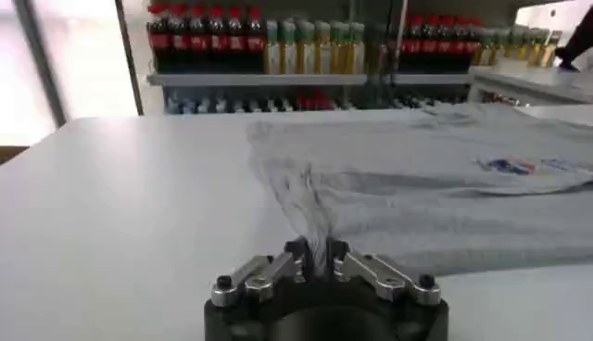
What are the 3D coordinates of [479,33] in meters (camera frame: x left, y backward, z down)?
(-0.818, -1.361, -0.631)

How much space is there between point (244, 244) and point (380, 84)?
117.0 cm

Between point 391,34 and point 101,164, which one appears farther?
point 391,34

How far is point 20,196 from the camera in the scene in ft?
0.915

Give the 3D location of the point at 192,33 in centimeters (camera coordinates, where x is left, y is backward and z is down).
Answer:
(39.4, -114.0, -52.7)

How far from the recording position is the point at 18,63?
1.604 meters

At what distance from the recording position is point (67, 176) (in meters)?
0.315

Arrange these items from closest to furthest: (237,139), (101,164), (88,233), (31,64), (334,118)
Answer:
(88,233), (101,164), (237,139), (334,118), (31,64)

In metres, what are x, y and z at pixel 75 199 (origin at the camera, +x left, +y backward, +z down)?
(0.204, -0.279, 0.023)

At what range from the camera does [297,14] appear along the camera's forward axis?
4.858ft

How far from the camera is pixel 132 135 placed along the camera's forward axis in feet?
1.396

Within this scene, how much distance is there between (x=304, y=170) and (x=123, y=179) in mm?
189

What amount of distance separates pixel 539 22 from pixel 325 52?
4.340ft

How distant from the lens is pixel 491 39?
4.508 feet

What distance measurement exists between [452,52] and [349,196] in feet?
4.537

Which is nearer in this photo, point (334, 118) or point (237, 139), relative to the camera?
point (237, 139)

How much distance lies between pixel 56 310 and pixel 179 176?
0.551 ft

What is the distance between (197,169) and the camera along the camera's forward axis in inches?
13.43

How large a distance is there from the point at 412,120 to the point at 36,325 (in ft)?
1.719

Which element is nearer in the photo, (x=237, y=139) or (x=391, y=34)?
(x=237, y=139)

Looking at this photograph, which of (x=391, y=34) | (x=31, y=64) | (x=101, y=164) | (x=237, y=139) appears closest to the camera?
(x=101, y=164)

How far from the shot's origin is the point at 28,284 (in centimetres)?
19.2

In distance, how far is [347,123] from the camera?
489mm
